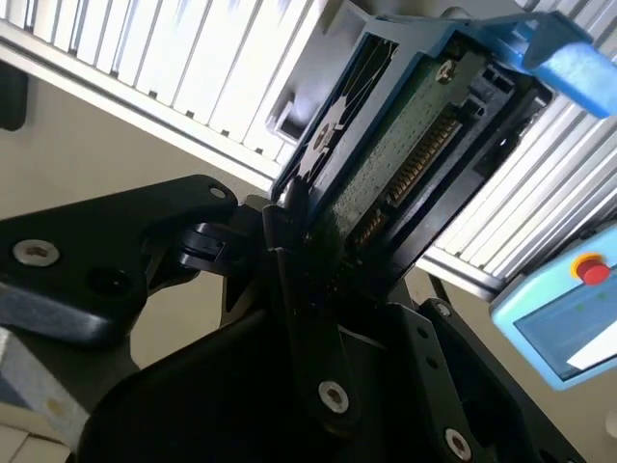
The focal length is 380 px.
When you look at this picture and think about how far things are from the camera, which would you say is nearer, the surface at (202, 101) or the disk located at (405, 145)?
disk located at (405, 145)
When you look at this picture and think about how far things are from the camera, which would you say is nearer, the blue rail located at (364, 133) or the surface at (596, 434)?
blue rail located at (364, 133)
When you look at this picture and think about how far things are from the camera, which would you say is nearer, the surface at (451, 95) or the surface at (36, 119)?
surface at (451, 95)
From this vantage point, how far off is the surface at (37, 44) (cm)? Leave out the unit.
36.8
what is distance of the surface at (316, 23) to the camera
Use cm. Leave out the unit.
35.2
